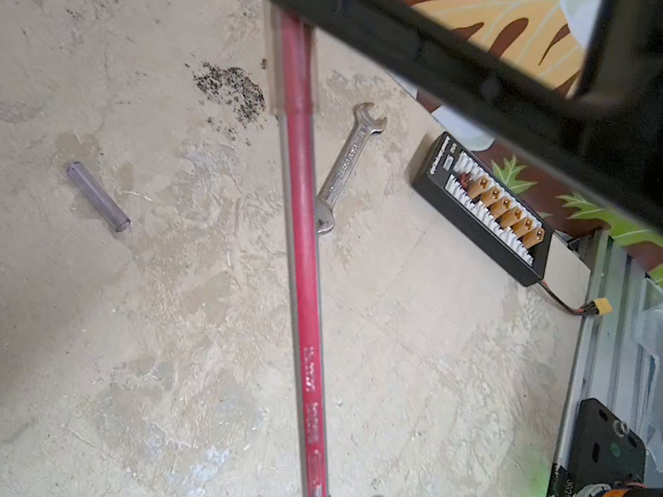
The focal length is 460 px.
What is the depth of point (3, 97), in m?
0.279
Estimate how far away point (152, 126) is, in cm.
31.7
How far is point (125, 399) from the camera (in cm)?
24.7
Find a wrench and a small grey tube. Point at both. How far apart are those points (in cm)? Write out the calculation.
Wrench: pixel (368, 127), depth: about 40.7 cm
Small grey tube: pixel (78, 173), depth: about 27.4 cm
Offset across the image: about 19.9 cm
Depth offset = 40.7 - 27.4 = 13.3 cm
Total distance = sqrt(offset across the image^2 + depth offset^2) = sqrt(19.9^2 + 13.3^2) = 23.9 cm
